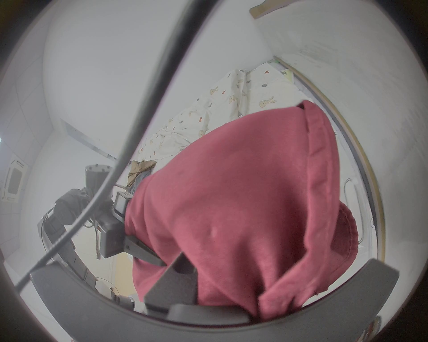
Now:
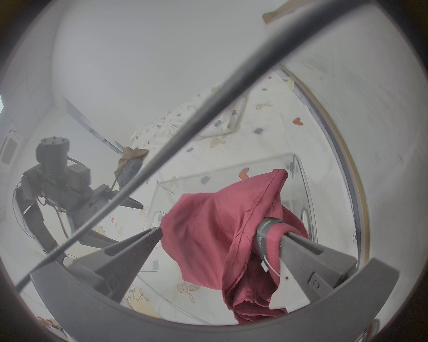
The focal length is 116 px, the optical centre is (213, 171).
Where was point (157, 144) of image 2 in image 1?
[163, 154]
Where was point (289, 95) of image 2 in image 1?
[290, 88]
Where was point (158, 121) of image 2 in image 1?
[160, 131]
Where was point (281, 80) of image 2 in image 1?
[279, 72]
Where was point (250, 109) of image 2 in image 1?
[254, 107]
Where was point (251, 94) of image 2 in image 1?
[252, 91]
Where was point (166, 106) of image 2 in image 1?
[166, 114]
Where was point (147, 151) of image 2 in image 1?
[154, 162]
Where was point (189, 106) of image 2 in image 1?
[191, 111]
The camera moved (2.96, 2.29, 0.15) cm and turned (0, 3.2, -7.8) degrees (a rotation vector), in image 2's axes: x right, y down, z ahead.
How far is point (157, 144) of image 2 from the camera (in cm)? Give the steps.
Match in image 1: (163, 154)
Lens distortion: too large to triangulate
Depth by eye ≈ 92.0 cm
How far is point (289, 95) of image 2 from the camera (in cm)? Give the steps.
Match in image 1: (290, 88)
Lens distortion: too large to triangulate
Depth by eye ≈ 41.2 cm
